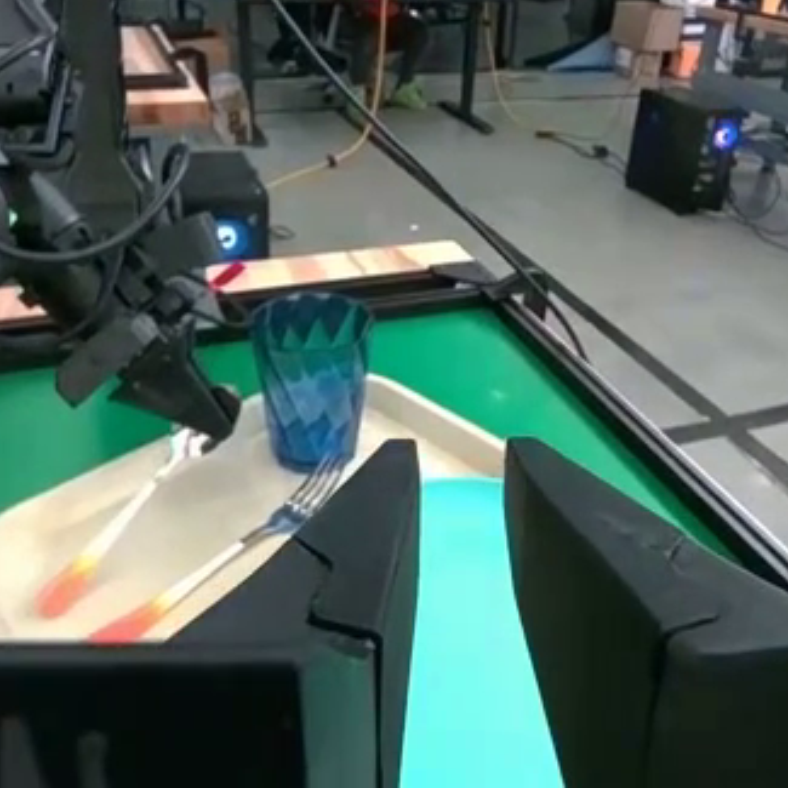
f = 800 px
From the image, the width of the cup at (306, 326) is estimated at 2.9in.
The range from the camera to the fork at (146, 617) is 18.5in.
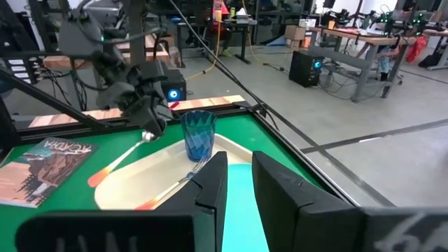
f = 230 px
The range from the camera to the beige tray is 20.4in.
